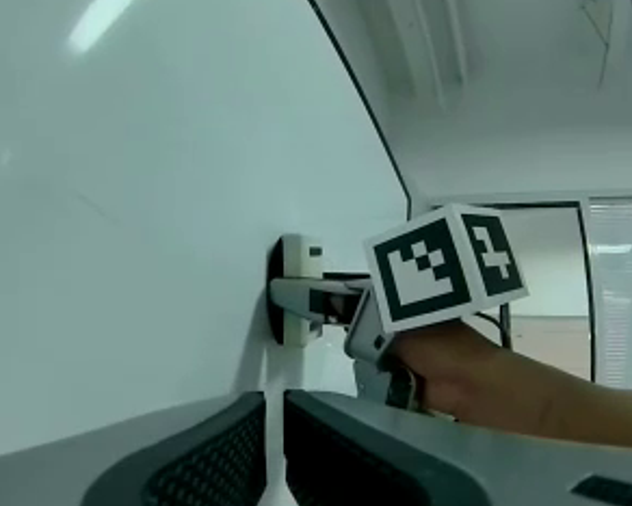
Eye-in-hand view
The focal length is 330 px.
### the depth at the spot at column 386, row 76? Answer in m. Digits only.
2.488

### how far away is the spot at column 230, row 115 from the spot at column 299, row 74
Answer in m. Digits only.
0.160

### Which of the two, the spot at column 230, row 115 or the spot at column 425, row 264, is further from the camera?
spot at column 230, row 115

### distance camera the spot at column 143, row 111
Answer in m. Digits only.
0.190

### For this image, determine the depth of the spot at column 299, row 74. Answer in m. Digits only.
0.377

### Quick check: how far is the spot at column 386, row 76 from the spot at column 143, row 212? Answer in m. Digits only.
2.786

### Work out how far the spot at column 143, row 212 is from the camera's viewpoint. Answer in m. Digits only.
0.193

